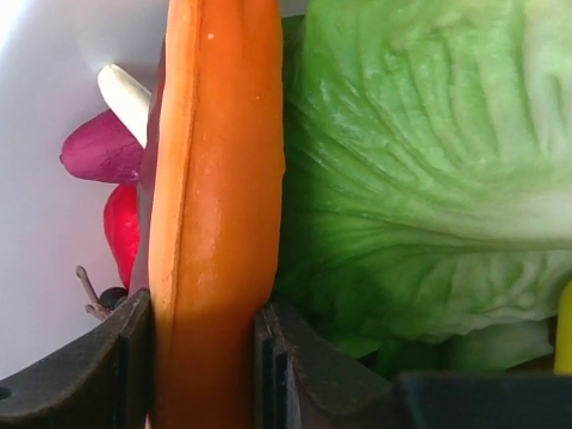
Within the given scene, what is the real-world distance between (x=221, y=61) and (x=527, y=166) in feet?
0.22

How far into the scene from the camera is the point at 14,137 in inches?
7.49

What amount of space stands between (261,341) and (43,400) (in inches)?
1.86

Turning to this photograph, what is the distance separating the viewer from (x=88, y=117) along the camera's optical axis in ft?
0.66

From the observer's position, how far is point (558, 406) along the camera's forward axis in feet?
0.11

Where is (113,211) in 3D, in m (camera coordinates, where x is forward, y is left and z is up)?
(0.240, 0.083, 0.001)

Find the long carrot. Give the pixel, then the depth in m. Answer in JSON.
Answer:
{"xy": [216, 151], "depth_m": 0.112}

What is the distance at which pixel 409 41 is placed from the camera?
0.12 m

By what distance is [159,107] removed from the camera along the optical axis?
0.12m

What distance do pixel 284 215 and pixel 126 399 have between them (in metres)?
0.08

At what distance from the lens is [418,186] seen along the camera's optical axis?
12.5 cm

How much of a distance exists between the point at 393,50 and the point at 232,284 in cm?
6.3

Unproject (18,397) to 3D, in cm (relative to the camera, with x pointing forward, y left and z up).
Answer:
(6.6, 3.6, -2.5)

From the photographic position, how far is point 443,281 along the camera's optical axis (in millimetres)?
141

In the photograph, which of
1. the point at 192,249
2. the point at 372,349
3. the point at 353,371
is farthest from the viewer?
the point at 372,349

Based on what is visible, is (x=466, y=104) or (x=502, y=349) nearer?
(x=466, y=104)

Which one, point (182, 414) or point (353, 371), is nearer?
point (353, 371)

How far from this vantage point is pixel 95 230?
9.87 inches
